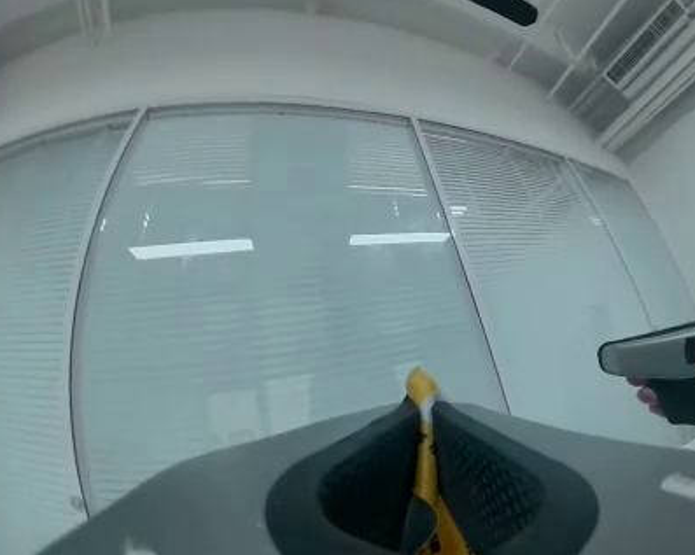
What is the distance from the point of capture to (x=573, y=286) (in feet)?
2.472

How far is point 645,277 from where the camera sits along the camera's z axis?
0.847 m

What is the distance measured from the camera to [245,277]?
2.144ft

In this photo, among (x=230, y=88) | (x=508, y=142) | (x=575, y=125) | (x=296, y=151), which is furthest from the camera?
(x=575, y=125)

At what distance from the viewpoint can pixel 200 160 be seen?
0.787 meters

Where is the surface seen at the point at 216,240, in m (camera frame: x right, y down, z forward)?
(-0.339, -0.091, 0.684)

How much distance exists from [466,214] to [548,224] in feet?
1.408

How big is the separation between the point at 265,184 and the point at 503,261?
2.567 feet

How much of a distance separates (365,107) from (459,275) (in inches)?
30.69

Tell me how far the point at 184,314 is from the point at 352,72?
124.0 centimetres

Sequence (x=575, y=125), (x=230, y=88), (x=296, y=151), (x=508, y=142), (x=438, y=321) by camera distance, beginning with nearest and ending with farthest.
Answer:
(x=438, y=321), (x=296, y=151), (x=230, y=88), (x=508, y=142), (x=575, y=125)

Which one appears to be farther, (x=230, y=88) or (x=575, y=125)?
(x=575, y=125)

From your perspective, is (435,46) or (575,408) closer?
(575,408)

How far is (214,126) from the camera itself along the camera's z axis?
857 millimetres

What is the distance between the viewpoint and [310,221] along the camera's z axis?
0.740 m

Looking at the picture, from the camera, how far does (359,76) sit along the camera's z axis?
1112mm

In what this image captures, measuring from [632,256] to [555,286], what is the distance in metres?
0.827

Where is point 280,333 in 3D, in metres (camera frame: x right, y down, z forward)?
(-0.151, 0.124, 0.607)

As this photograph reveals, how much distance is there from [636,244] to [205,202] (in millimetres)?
2091

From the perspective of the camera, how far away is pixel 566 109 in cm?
159.3

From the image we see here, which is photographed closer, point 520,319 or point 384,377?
point 384,377

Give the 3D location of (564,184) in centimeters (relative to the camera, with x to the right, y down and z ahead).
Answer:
(111.6, -51.2, 103.7)

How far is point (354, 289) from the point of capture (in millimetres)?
670
